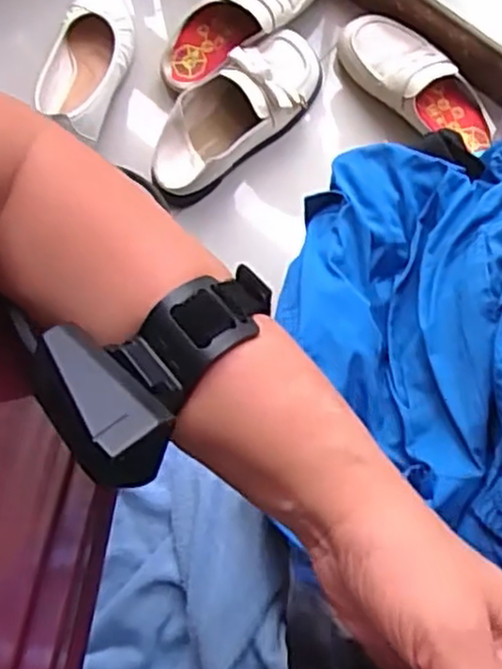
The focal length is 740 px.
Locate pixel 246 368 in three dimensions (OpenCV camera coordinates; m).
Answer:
(-0.002, 0.013, 0.306)

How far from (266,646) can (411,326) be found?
30.2 cm

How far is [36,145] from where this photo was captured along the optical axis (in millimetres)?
330

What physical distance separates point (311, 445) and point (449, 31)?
2.169 feet

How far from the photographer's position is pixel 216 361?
30.6 cm

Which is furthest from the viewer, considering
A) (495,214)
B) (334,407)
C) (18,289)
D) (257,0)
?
(257,0)

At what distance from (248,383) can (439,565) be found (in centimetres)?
9.7

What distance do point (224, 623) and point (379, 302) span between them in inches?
12.33

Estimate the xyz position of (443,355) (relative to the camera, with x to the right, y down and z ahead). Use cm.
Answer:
(15.1, 1.6, 58.0)

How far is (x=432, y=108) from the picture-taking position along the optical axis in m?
0.83

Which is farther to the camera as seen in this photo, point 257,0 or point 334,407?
point 257,0

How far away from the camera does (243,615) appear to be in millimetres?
688

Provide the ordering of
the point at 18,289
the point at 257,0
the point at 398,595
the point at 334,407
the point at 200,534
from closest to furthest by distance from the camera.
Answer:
the point at 398,595, the point at 334,407, the point at 18,289, the point at 200,534, the point at 257,0

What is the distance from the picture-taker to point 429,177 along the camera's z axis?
2.077ft

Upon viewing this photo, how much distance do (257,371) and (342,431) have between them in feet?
0.14

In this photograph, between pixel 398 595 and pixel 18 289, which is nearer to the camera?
pixel 398 595

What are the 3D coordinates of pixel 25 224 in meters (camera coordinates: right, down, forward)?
(-0.099, -0.049, 0.326)

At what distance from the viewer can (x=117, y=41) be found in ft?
2.75

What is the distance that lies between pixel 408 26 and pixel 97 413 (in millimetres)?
720

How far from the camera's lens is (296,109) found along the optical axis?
0.83m

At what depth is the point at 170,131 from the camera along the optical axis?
0.81m

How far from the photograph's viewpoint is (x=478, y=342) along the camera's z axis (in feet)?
1.86

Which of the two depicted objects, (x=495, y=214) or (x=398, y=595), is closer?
(x=398, y=595)
